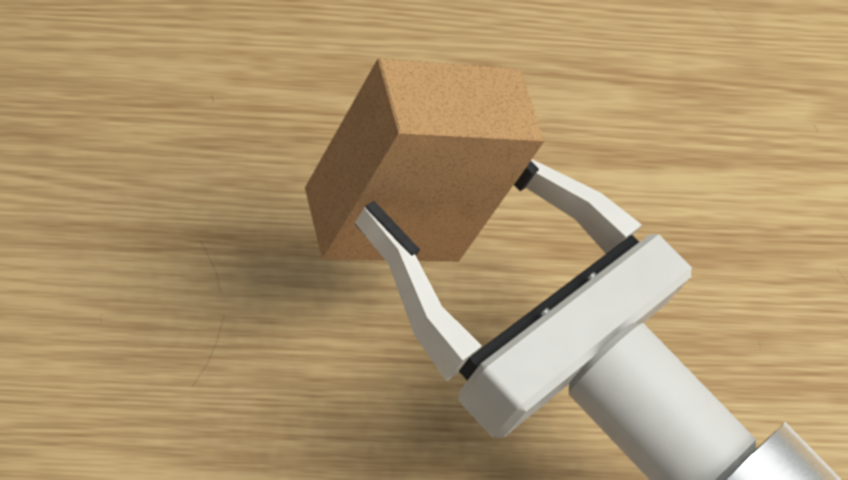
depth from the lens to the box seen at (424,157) Around 28.8 inches
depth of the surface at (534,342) Around 28.3 inches
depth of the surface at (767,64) Around 38.0 inches
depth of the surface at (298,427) Around 32.4 inches
